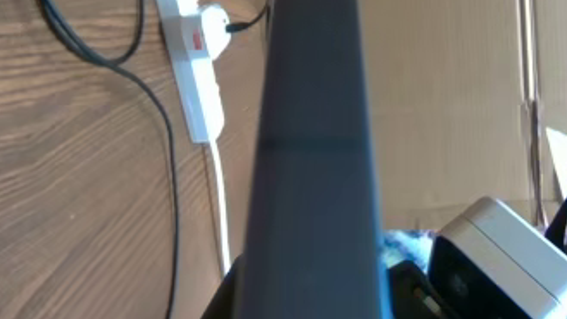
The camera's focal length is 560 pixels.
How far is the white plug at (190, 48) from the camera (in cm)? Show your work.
True span ~ 6.5 cm
Endpoints: (168, 54), (229, 39)
Span in pixels = sqrt((229 - 168)**2 + (54 - 39)**2) = 63 px
Distance = focal length * true span / span in pixels = 560 * 6.5 / 63 = 57.8 cm
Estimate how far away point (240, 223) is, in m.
0.77
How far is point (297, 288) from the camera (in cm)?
6.0
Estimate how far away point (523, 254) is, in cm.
17.0
